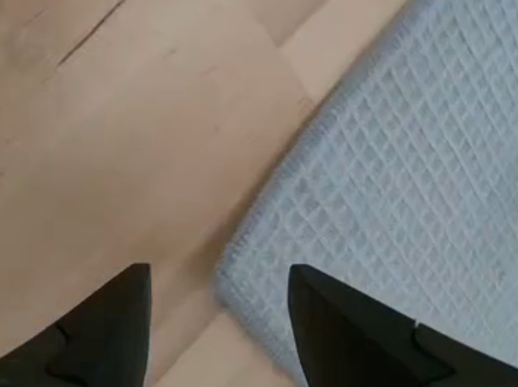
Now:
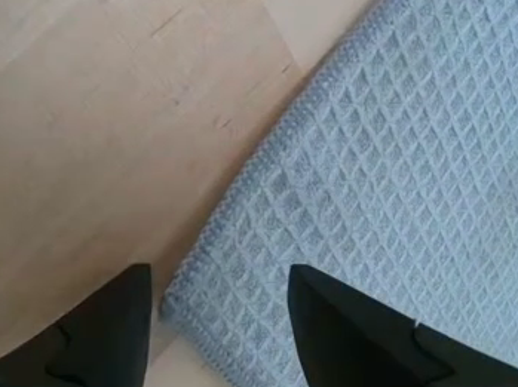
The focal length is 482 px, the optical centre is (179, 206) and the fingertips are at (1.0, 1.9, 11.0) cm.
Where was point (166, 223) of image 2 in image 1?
[211, 218]
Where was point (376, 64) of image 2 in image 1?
[375, 94]
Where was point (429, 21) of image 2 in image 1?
[419, 59]
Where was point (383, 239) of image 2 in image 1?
[392, 236]
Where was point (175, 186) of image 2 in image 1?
[218, 189]
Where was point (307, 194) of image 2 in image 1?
[324, 197]
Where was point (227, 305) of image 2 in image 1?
[262, 284]
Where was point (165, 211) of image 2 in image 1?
[210, 209]
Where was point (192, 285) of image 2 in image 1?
[234, 264]
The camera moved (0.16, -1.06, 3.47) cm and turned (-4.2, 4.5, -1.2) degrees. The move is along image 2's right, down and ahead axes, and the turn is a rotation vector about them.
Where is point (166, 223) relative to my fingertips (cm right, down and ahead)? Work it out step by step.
Same point in image 1: (211, 218)
Lens distortion: small
With the camera's turn undone = (211, 218) rotated by (4.2, -4.5, 1.2) degrees = (173, 183)
Disparity in y = 183 − 223 = -40 px
Pixels from centre = 183 − 206 = -23 px
Depth = (focal length × move down − pixels from centre × move ahead) ÷ disparity = (482 × (-1.06) − (-23) × 3.47) ÷ (-40) = (-510.92 − (-79.81)) ÷ (-40) = -431.11 ÷ (-40) = 10.8 cm
Right of the camera = (x − centre x) × depth ÷ focal length = (166 − 179) × 10.8 ÷ 482 = -0.3 cm
Down from the camera = (y − centre y) × depth ÷ focal length = (223 − 206) × 10.8 ÷ 482 = 0.4 cm
Offset = (right, down, depth) − fingertips = (-0.3, 0.4, 10.8) − (1.0, 1.9, 11.0) = (-1.3, -1.5, -0.2) cm
Between the fingers? maybe
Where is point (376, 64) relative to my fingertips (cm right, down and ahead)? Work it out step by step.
Same point in image 1: (375, 94)
Lens distortion: small
With the camera's turn undone = (375, 94) rotated by (4.2, -4.5, 1.2) degrees = (338, 64)
Disparity in x = 338 − 376 = -38 px
Pixels from centre = 338 − 179 = 159 px
Depth = (focal length × move right − pixels from centre × move ahead) ÷ disparity = (482 × 0.16 − 159 × 3.47) ÷ (-38) = (77.12 − 551.73) ÷ (-38) = -474.61 ÷ (-38) = 12.5 cm
Right of the camera = (x − centre x) × depth ÷ focal length = (376 − 179) × 12.5 ÷ 482 = 5.1 cm
Down from the camera = (y − centre y) × depth ÷ focal length = (64 − 206) × 12.5 ÷ 482 = -3.7 cm
Offset = (right, down, depth) − fingertips = (5.1, -3.7, 12.5) − (1.0, 1.9, 11.0) = (4.1, -5.6, 1.5) cm
Between the fingers? no
